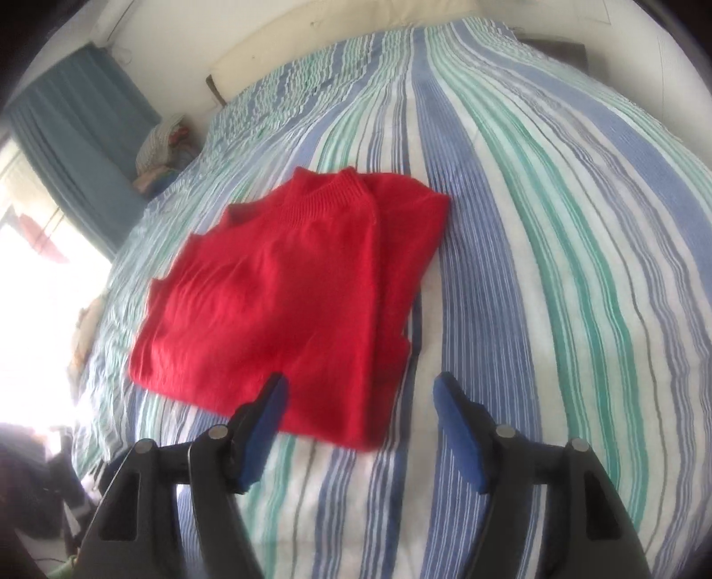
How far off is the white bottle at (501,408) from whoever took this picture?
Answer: I can't answer that: there isn't a white bottle in the photo.
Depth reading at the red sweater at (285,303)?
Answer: Estimated at 20.0 cm.
